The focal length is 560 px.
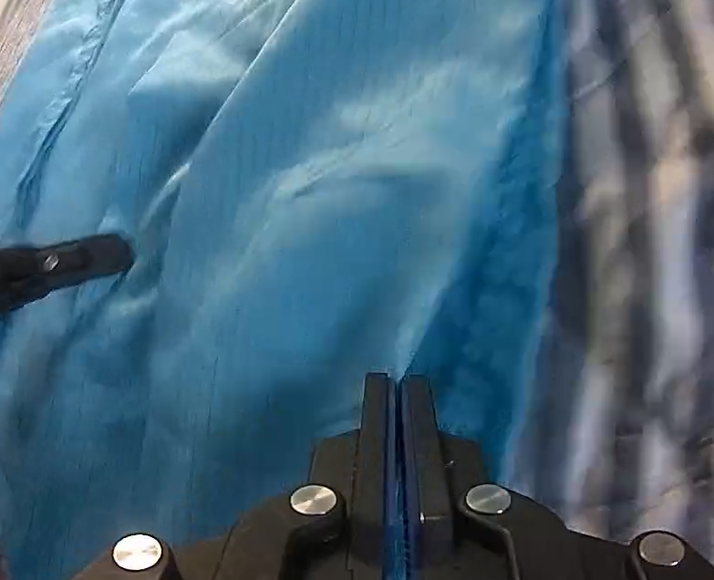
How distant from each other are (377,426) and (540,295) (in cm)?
7.0

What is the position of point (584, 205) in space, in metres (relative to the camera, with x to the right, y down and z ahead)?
(0.064, -0.023, 0.149)

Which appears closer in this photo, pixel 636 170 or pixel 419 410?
pixel 419 410

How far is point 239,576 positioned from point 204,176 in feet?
0.555

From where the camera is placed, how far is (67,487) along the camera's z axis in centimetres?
22.8

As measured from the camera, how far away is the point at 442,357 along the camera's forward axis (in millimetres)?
151

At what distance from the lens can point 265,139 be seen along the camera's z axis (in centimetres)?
20.1

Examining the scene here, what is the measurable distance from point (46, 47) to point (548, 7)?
1.431ft

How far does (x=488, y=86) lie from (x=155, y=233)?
0.158 metres

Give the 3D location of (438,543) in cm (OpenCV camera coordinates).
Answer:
(1.1, 3.7, 7.6)

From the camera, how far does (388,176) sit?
6.50 inches

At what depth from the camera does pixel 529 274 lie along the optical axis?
15.2 centimetres

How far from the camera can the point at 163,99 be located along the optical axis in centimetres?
26.2

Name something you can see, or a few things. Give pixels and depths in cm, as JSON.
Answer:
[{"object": "garment", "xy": [336, 16], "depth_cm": 20.0}]

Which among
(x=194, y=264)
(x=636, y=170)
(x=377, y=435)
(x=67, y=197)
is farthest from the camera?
(x=67, y=197)

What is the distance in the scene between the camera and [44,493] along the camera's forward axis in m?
0.235

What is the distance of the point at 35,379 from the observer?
26.4 cm

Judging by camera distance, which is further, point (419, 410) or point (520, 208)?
point (520, 208)
